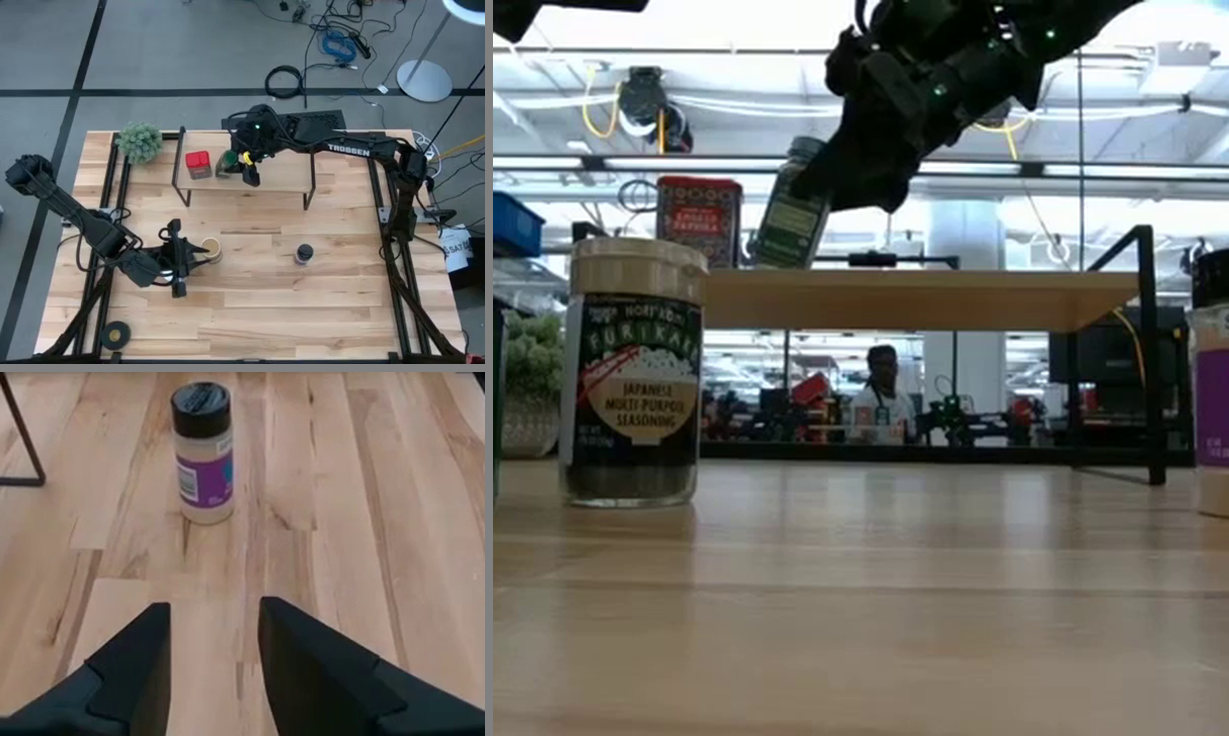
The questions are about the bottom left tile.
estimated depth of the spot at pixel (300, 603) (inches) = 14.6
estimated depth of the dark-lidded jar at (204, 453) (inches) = 14.4
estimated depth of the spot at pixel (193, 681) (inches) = 12.9
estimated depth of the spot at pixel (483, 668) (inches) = 13.3
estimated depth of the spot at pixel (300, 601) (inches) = 14.6
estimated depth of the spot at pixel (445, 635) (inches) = 14.0
